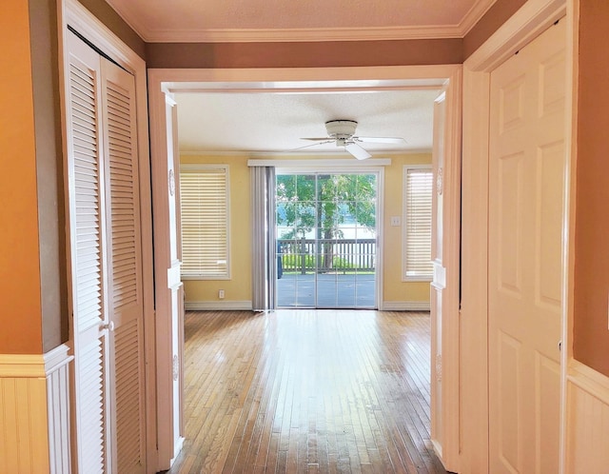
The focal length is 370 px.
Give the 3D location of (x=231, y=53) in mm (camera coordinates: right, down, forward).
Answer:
(-403, -1014, 2035)

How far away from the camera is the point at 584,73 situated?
1.14m

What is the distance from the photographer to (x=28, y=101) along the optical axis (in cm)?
120

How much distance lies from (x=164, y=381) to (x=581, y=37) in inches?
95.4

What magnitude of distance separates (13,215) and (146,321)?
1022 millimetres

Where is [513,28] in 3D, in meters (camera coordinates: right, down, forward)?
(0.87, -0.87, 1.53)

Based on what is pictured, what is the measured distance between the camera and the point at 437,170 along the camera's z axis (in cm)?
221

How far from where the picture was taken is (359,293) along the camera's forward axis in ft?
20.8

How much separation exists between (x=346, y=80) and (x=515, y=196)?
3.46ft

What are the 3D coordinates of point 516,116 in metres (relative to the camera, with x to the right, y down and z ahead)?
(0.99, -0.56, 1.72)

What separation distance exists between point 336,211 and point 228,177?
1.77 metres

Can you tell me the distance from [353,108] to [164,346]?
2.56m

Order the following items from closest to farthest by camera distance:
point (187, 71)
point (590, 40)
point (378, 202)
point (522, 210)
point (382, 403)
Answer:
point (590, 40) < point (522, 210) < point (187, 71) < point (382, 403) < point (378, 202)

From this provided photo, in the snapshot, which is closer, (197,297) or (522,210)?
(522,210)

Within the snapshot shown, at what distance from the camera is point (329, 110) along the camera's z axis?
3.50 metres

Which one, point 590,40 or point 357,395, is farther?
point 357,395

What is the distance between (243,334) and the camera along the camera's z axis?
185 inches

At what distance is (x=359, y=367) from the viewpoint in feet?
12.0

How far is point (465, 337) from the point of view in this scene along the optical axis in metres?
2.03

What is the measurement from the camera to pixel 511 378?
1772mm

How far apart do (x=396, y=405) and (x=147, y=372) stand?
6.19 feet

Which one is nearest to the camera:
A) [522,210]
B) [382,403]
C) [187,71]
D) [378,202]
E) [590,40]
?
[590,40]

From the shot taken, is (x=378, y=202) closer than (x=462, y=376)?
No
